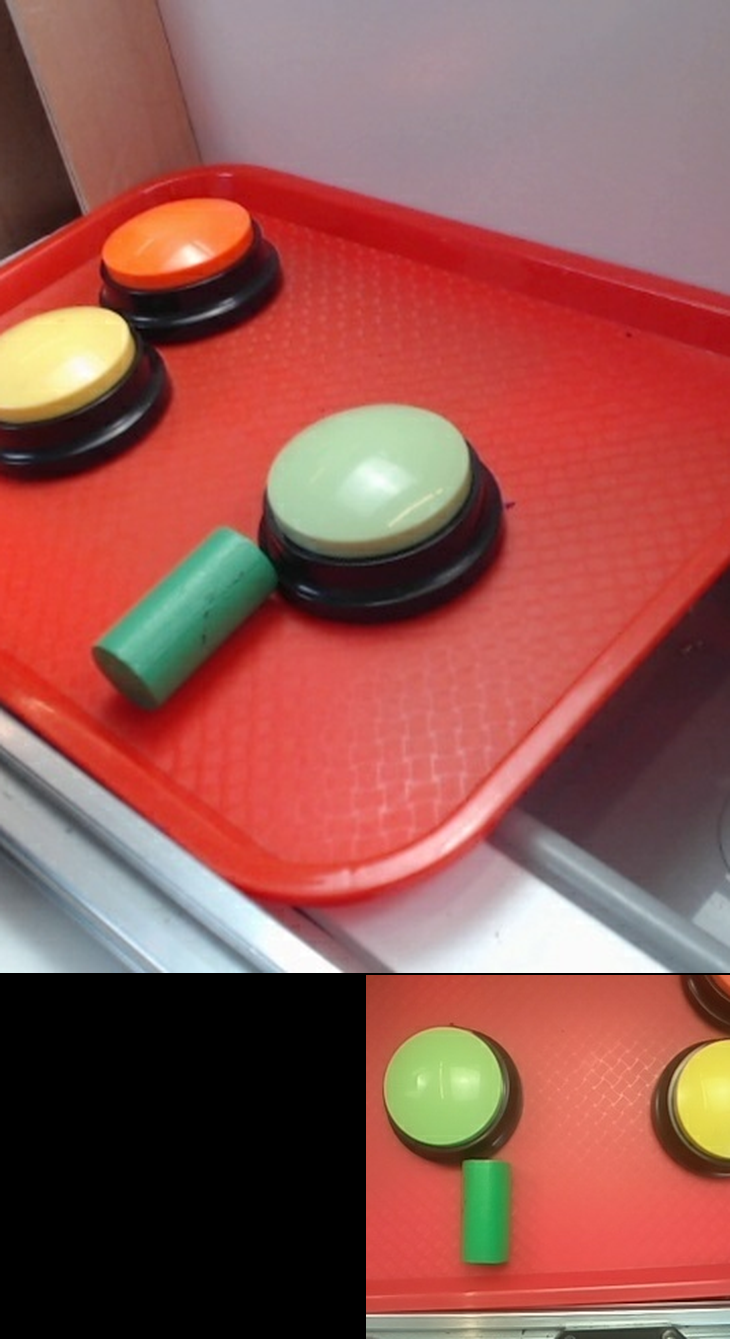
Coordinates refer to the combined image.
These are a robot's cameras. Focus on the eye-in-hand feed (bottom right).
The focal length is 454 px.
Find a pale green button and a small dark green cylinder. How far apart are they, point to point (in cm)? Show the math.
Pale green button: at (444, 1086), depth: about 26.4 cm
Small dark green cylinder: at (485, 1210), depth: about 26.8 cm
Offset across the image: about 7.7 cm
Depth offset = 26.8 - 26.4 = 0.4 cm
Distance = sqrt(offset across the image^2 + depth offset^2) = sqrt(7.7^2 + 0.4^2) = 7.7 cm
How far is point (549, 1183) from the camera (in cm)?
30.2
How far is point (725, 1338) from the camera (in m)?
0.294
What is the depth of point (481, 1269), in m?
0.299
